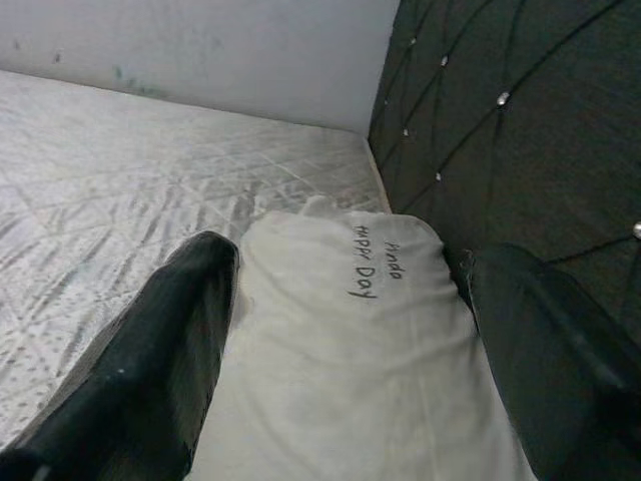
Does the camera see the pillow located at 351,330 at a greater distance than point 212,459?
Yes.
Need depth of point 587,169 from the camera. [millimeters] No need to be exact.
Roughly 383 millimeters.
Find the depth of point 254,158. [millimeters] No need to be exact.
Roughly 1100 millimeters.
farther from camera: point 193,134 or point 353,353?
Point 193,134.
What distance is there between point 254,158 and the pillow located at 351,330, in millimeters? No need to be exact.
Roughly 778 millimeters.
Tell which is farther away: point 559,55 or point 64,129.
Point 64,129.
How distant is point 559,55 from point 64,129, in millimeters? No need to be exact.
Roughly 1095 millimeters.
